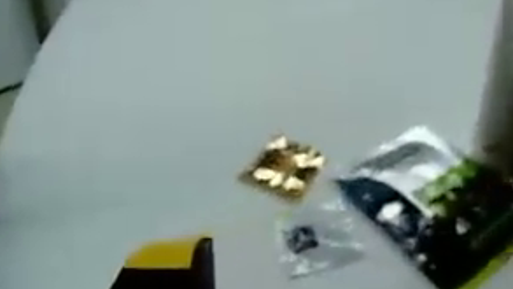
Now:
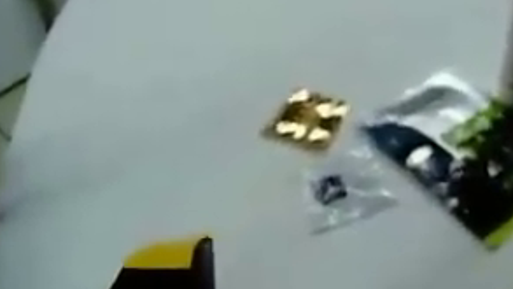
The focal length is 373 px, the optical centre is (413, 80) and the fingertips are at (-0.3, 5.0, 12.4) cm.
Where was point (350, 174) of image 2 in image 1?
[322, 225]
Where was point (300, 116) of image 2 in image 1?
[277, 164]
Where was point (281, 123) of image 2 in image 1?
[258, 169]
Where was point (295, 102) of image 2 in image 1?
[273, 149]
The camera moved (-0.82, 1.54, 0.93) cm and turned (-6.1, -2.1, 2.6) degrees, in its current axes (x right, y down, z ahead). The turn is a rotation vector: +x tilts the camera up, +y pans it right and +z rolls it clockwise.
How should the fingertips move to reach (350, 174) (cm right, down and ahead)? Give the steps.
Match in image 1: (322, 225)
Lens distortion: too large to triangulate
Estimated depth ~ 27.2 cm
Right of the camera ~ -4.7 cm
Down from the camera ~ 7.0 cm
Offset = (right, down, depth) - fingertips = (-4.7, 7.0, 27.2) - (-0.3, 5.0, 12.4) = (-4.4, 2.0, 14.8) cm
Is that point where the fingertips would close? no
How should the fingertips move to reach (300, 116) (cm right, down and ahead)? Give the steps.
Match in image 1: (277, 164)
Lens distortion: too large to triangulate
Estimated depth ~ 31.9 cm
Right of the camera ~ -10.0 cm
Down from the camera ~ 3.2 cm
Offset = (right, down, depth) - fingertips = (-10.0, 3.2, 31.9) - (-0.3, 5.0, 12.4) = (-9.7, -1.8, 19.5) cm
Is that point where the fingertips would close? no
